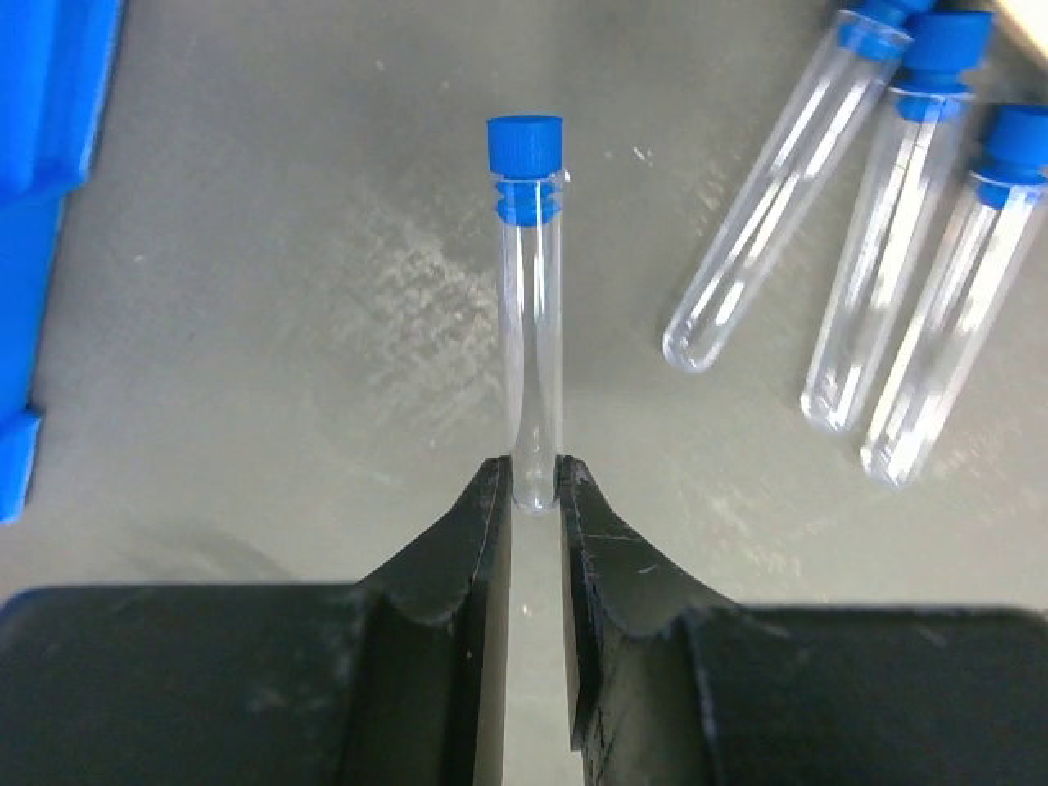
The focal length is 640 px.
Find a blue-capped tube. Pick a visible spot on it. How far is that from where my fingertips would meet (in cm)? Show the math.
Where the fingertips would meet: at (536, 476), depth ≈ 14.9 cm
Blue-capped tube: at (526, 143), depth ≈ 10.3 cm
Forward = object depth - fingertip depth = 10.3 - 14.9 = -4.6 cm
Right of the fingertips ≈ -0.2 cm
Down from the fingertips ≈ -6.0 cm
Straight-line distance = sqrt(forward^2 + right^2 + down^2) = sqrt((-4.6)^2 + (-0.2)^2 + (-6.0)^2) = 7.6 cm
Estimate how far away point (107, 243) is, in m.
0.158
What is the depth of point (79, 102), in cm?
13.2
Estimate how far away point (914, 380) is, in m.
0.153
